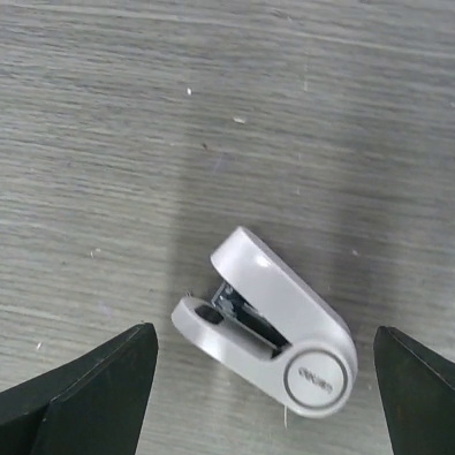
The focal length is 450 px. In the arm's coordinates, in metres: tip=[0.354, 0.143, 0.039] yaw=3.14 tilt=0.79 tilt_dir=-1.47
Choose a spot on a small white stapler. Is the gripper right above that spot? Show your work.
Small white stapler: pixel (267, 327)
Spot straight below the gripper: (265, 332)
Gap right in the picture ≈ 0.000 m
Gap up in the picture ≈ 0.002 m
Picture right, in the arm's axes = (cos(yaw), sin(yaw)) = (cos(3.14), sin(3.14)) = (-1.000, 0.002)
Picture up, in the arm's axes = (-sin(yaw), cos(yaw)) = (-0.002, -1.000)
Move = gap right · picture right + gap up · picture up = 0.000 · (-1.000, 0.002) + 0.002 · (-0.002, -1.000) = (0.000, -0.002) m
Goal = tip + move = (0.354, 0.143) + (0.000, -0.002) = (0.354, 0.141) m
Distance to move = √(0.000² + (-0.002)²) = 0.002 m
Lined up (within 0.02 m)? 0.002 < 0.02, so yes
